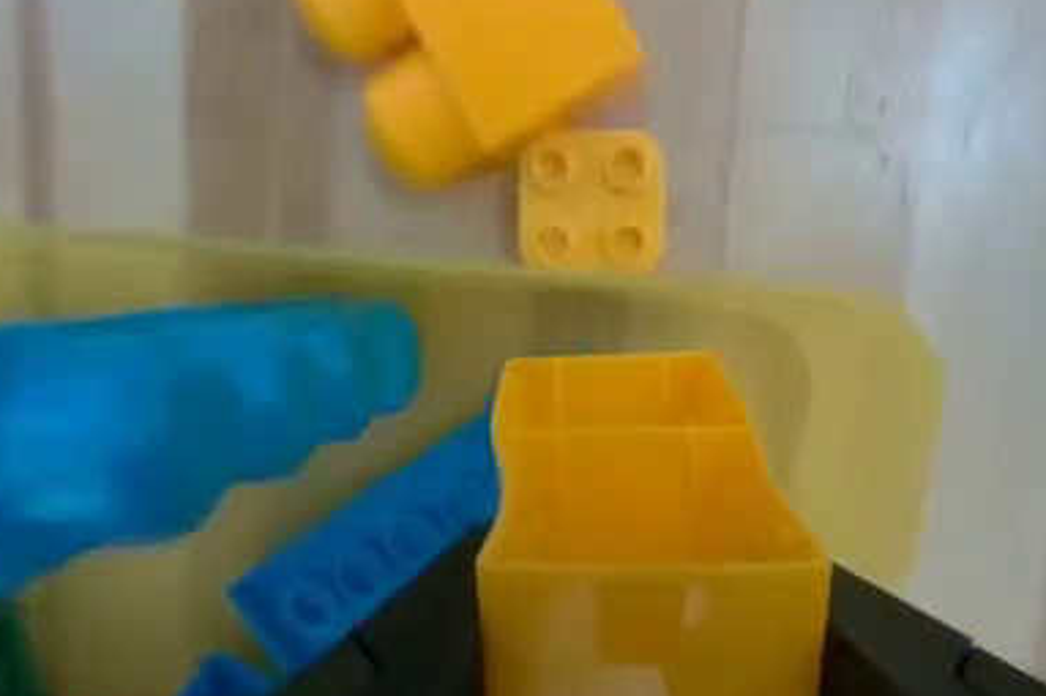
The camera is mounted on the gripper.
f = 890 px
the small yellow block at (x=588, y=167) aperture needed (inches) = 1.2
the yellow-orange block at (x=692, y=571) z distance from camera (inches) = 3.1
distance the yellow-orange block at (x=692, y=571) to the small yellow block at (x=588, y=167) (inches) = 5.2
